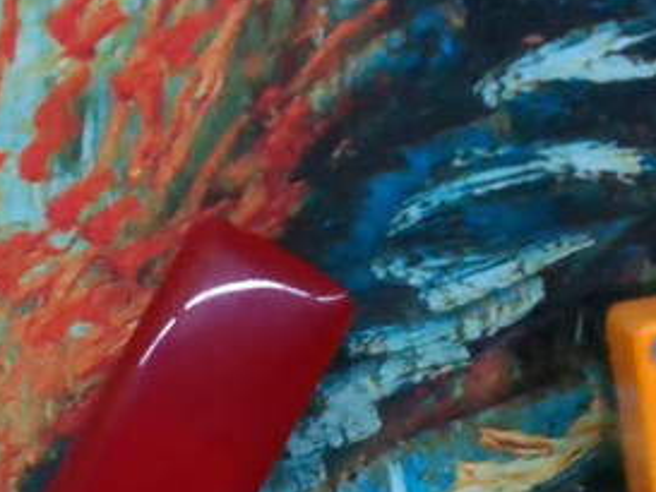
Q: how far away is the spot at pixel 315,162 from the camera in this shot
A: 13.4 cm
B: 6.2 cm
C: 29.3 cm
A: C: 29.3 cm
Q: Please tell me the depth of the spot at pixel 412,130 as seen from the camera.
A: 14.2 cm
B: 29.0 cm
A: B: 29.0 cm
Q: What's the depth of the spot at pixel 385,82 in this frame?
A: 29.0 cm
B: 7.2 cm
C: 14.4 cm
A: A: 29.0 cm
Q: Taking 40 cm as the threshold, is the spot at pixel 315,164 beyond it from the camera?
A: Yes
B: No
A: B: No
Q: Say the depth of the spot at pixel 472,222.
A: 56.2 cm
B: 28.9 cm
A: B: 28.9 cm
